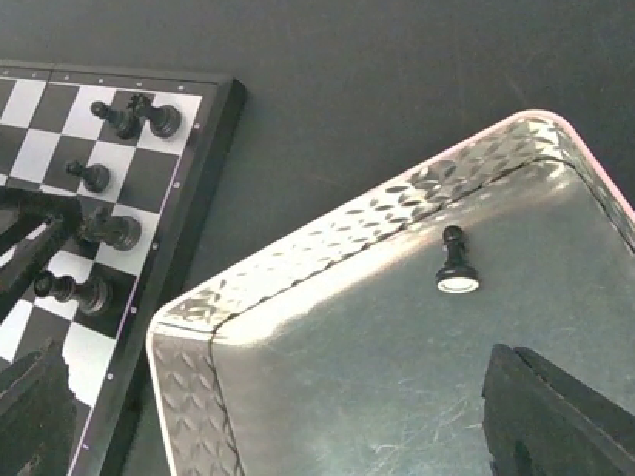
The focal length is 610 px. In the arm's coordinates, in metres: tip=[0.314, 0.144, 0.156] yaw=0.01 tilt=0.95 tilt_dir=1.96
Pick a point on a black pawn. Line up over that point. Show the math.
Black pawn: at (93, 174)
Spot straight below the gripper: (467, 410)
Error right in the picture ≈ -0.172 m
Error up in the picture ≈ 0.118 m
Picture right, in the arm's axes = (cos(yaw), sin(yaw)) = (cos(0.01), sin(0.01)) = (1.000, 0.010)
Picture up, in the arm's axes = (-sin(yaw), cos(yaw)) = (-0.010, 1.000)
Move = error right × picture right + error up × picture up = -0.172 × (1.000, 0.010) + 0.118 × (-0.010, 1.000) = (-0.173, 0.116) m
New position = tip + move = (0.314, 0.144) + (-0.173, 0.116) = (0.141, 0.260) m
Length of the move = √((-0.173)² + 0.116²) = 0.208 m
Lined up before the move (within 0.02 m)? 0.208 ≥ 0.02, so no
